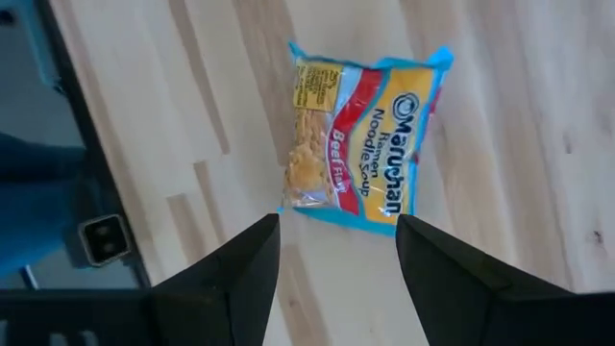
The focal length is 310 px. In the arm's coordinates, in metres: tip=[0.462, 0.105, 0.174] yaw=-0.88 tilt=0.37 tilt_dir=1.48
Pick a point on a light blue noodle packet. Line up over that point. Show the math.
Light blue noodle packet: pixel (365, 178)
Going straight down, the gripper lands at: (371, 182)
Error right in the picture ≈ -0.005 m
Error up in the picture ≈ 0.004 m
Picture right, in the arm's axes = (cos(yaw), sin(yaw)) = (cos(-0.88), sin(-0.88)) = (0.637, -0.771)
Picture up, in the arm's axes = (-sin(yaw), cos(yaw)) = (0.771, 0.637)
Move = error right × picture right + error up × picture up = -0.005 × (0.637, -0.771) + 0.004 × (0.771, 0.637) = (0.000, 0.006) m
Target = tip + move = (0.462, 0.105) + (0.000, 0.006) = (0.462, 0.111) m
Distance to move = √(0.000² + 0.006²) = 0.006 m
Lined up before moving (within 0.02 m)? 0.006 < 0.02, so yes
